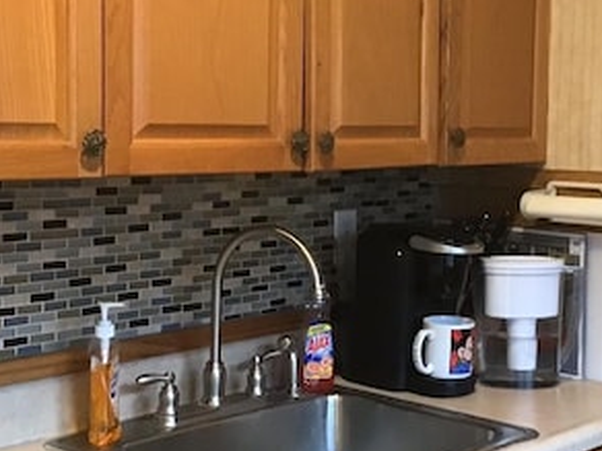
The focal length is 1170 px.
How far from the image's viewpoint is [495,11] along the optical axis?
2.21 metres

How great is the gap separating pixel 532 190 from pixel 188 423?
89cm

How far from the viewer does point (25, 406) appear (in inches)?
72.7

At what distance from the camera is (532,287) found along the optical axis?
7.18ft

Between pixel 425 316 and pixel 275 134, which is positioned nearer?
pixel 275 134

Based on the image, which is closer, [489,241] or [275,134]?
[275,134]

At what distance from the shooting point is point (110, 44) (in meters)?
1.59

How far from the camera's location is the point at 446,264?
2.19 meters

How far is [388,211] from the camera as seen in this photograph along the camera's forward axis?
2517mm

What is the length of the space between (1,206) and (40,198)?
7 cm

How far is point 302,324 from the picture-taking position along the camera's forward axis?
7.49 ft

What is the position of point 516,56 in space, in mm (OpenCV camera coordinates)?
(422, -331, 2272)

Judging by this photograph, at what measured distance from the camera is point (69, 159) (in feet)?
5.12

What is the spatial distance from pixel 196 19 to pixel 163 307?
580 mm

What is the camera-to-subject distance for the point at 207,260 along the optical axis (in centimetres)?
213

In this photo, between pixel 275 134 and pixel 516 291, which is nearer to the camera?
pixel 275 134

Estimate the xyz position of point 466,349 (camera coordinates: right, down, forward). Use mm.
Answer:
(306, 228, 2150)

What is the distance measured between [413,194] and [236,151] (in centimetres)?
88

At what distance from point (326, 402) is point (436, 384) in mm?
203

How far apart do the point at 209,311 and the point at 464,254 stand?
486 mm

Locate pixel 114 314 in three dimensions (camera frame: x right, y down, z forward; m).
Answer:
(-0.31, 0.15, 1.97)
